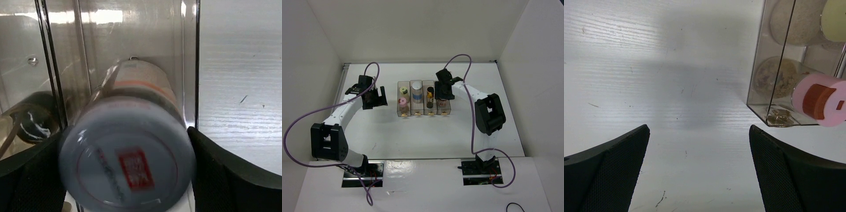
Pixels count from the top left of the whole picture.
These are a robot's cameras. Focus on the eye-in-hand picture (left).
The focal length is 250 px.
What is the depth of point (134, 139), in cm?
10.3
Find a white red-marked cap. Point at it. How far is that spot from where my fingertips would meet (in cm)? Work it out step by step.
Where the fingertips would meet: pixel (130, 131), depth ≈ 14.9 cm
White red-marked cap: pixel (129, 161), depth ≈ 10.6 cm
Ahead = object depth - fingertip depth = 10.6 - 14.9 = -4.3 cm
Right of the fingertips ≈ 0.1 cm
Down from the fingertips ≈ 0.8 cm
Distance = √(ahead² + right² + down²) = √((-4.3)² + 0.1² + 0.8²) = 4.4 cm
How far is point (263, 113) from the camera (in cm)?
20.1
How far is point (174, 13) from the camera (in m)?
0.18
